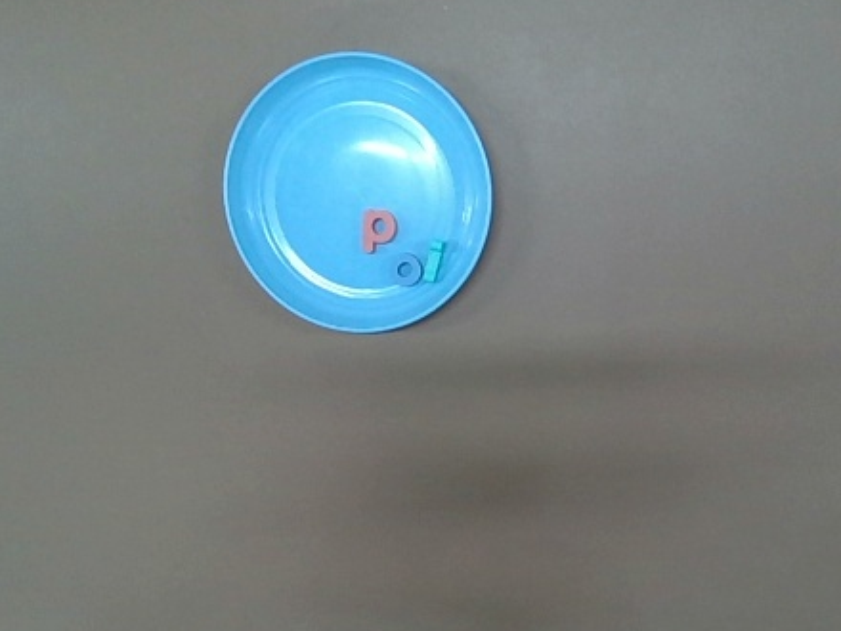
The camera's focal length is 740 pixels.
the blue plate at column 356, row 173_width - 0.196 m.
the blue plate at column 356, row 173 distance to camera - 0.550 m.
